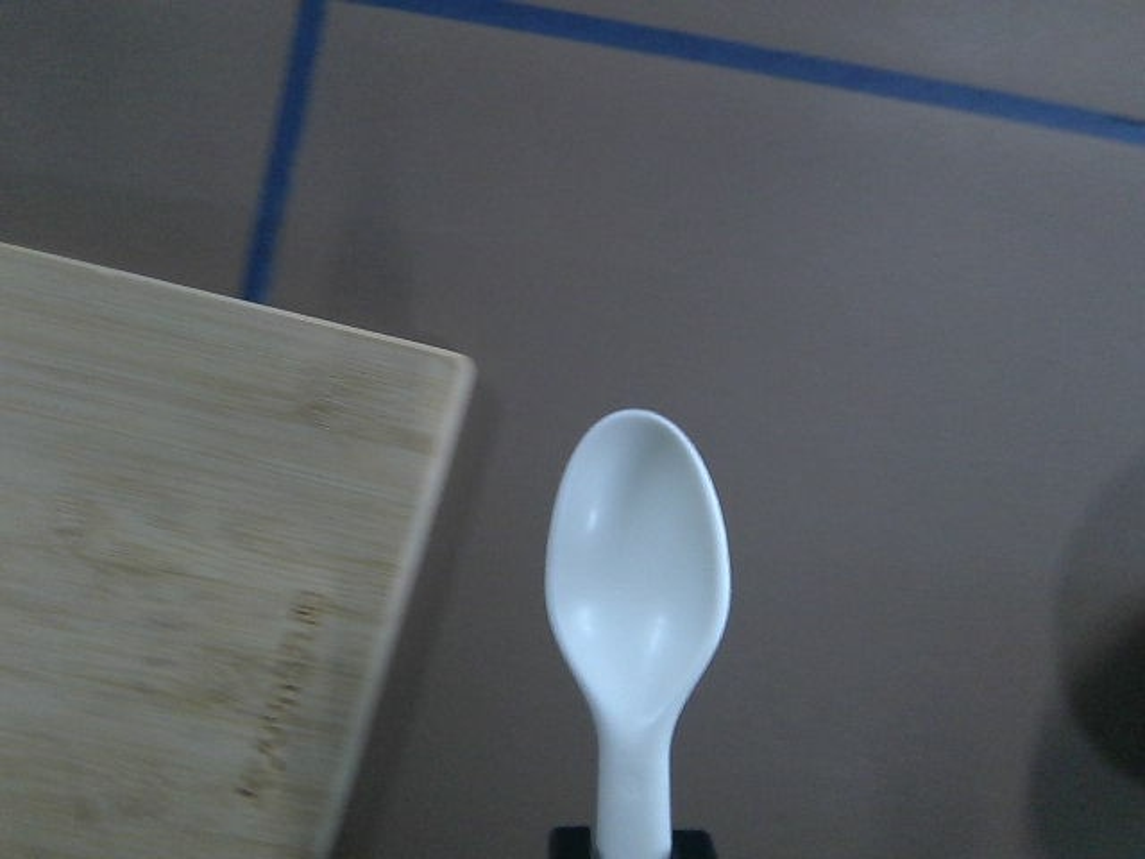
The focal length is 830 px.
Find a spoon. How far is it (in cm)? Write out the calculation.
Location: (637, 577)
Endpoints: (555, 634), (720, 634)
Span in pixels = 720 - 555 = 165 px
True span ≈ 3.3 cm
Depth = focal length × true span / span in pixels = 830 × 3.3 / 165 = 16.6 cm
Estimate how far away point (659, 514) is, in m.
0.18
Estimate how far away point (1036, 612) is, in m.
0.30
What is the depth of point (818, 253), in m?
0.30
